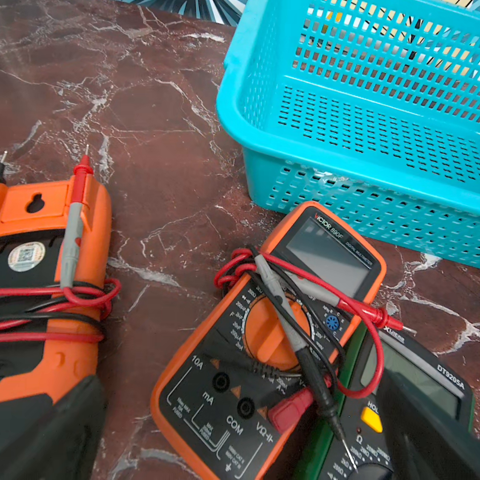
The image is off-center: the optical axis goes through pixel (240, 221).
From the spot where the gripper fingertips meet, where is the smooth orange multimeter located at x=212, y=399? I want three numbers in inches, along the camera axes x right, y down, z forward. (-0.6, 1.7, 2.6)
